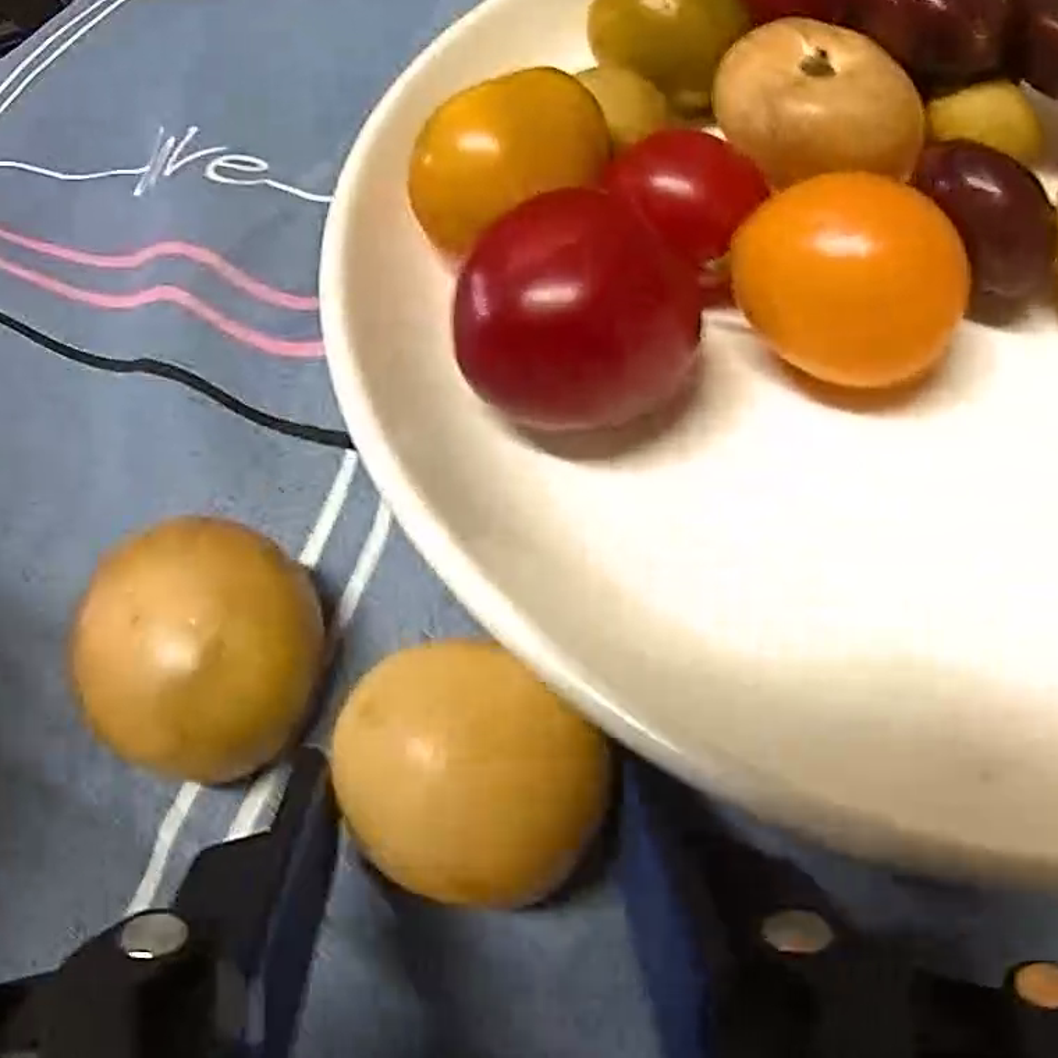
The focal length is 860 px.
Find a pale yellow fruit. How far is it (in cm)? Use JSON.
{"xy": [471, 780], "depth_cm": 10.2}
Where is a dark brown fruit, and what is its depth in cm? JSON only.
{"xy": [934, 14], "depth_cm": 12.4}
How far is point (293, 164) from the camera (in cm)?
22.1
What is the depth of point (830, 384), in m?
0.139
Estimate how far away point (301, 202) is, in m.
0.212
